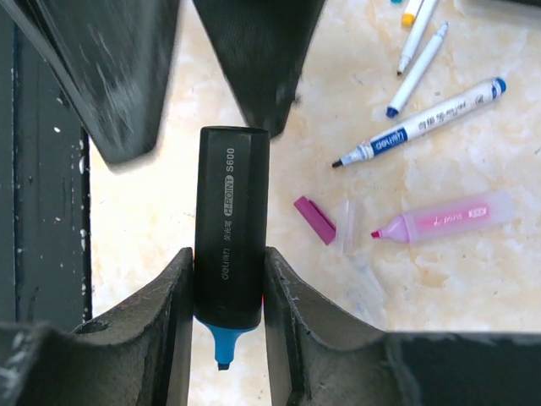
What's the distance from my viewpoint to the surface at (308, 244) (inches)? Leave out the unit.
11.6
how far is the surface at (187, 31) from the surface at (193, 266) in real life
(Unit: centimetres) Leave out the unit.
25.1
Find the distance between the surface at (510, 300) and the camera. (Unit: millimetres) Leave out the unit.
289
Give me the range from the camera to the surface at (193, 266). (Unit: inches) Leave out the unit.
5.0
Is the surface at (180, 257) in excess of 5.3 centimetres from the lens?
Yep.
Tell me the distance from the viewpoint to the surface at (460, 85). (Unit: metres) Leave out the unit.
0.298
